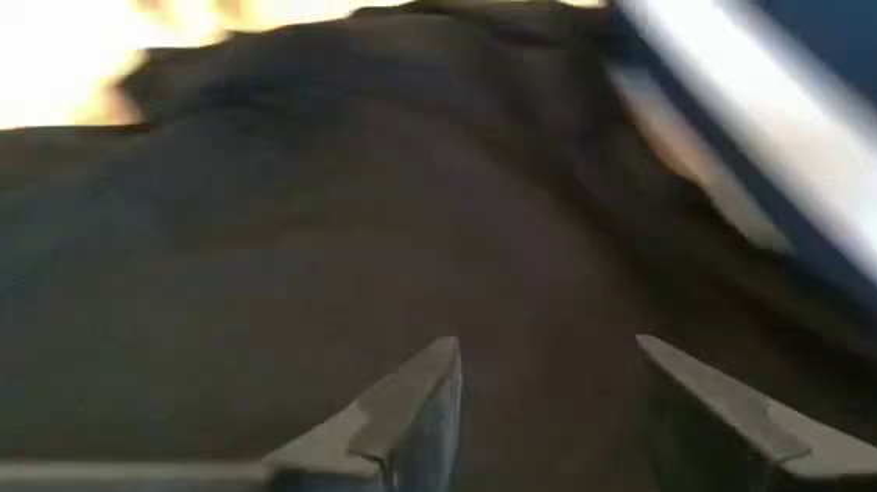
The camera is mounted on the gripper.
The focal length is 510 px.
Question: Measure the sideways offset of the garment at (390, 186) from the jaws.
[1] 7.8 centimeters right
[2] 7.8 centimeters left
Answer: [2] 7.8 centimeters left

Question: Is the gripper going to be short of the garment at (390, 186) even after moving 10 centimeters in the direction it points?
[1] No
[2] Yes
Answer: [2] Yes

